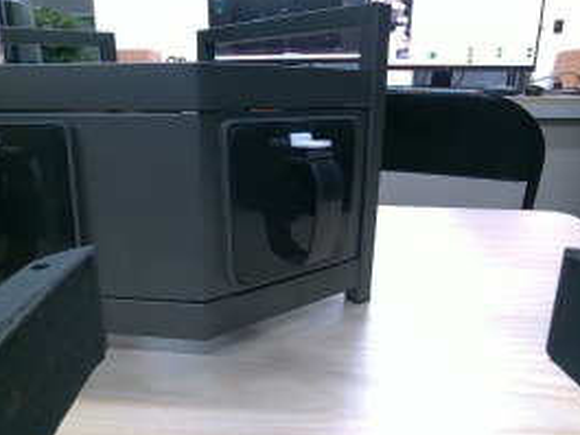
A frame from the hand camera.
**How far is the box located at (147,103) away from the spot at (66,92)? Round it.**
approximately 3 cm

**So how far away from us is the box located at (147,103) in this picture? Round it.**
approximately 17 cm

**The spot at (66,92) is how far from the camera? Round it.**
approximately 17 cm

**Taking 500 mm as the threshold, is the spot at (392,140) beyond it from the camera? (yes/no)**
yes

